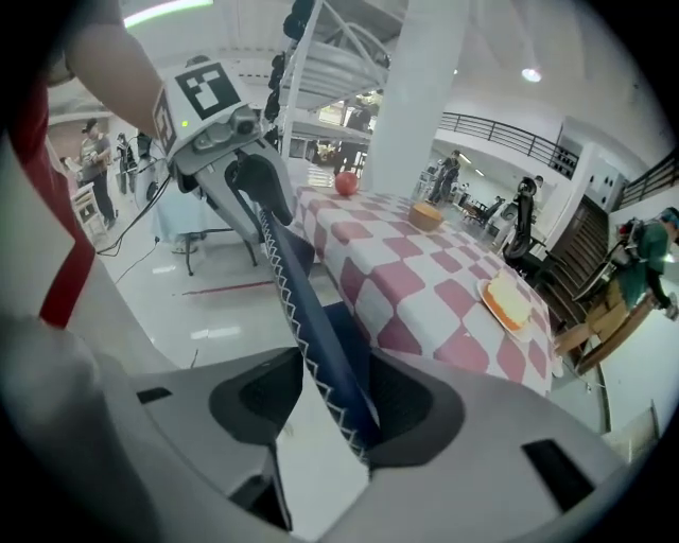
- What's the range from the camera to the point at (x=373, y=339)? In millimeters, please. A rough figure will do.
- 265 mm.
- How much more remote from the camera is the point at (x=393, y=160) than the point at (x=477, y=346)? In millimeters, please. A rough figure will do.
- 522 mm.
- Find the depth of the point at (x=305, y=220). In millimeters, please. A rough figure will do.
- 448 mm.
- The point at (x=225, y=265) is how far from the camera? In millimeters, please. A rough figure will do.
- 1147 mm.
- Distance of the point at (x=393, y=160) relative to the point at (x=381, y=337)? In millimeters, please. A rough figure will do.
- 823 mm.
- From this vantage point, how far off is the point at (x=381, y=337)? In millimeters, please. A rough figure will do.
- 244 mm.
- Camera distance of the point at (x=480, y=348)? In millimeters, please. A rough figure will do.
- 155 mm.
